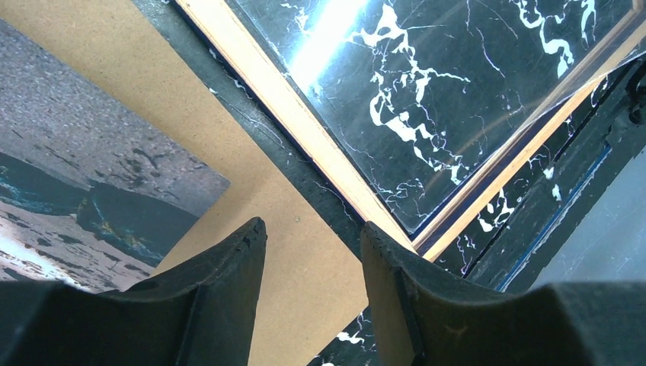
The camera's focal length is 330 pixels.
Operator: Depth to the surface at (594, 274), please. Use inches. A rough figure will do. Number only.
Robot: 19
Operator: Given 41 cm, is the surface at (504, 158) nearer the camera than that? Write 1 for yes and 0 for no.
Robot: 1
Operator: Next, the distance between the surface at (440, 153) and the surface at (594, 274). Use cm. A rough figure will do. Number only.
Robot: 42
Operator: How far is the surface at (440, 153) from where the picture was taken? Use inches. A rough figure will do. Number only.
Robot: 10
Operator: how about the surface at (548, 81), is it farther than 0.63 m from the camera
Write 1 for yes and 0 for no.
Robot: 0
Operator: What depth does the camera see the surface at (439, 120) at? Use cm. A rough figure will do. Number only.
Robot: 25
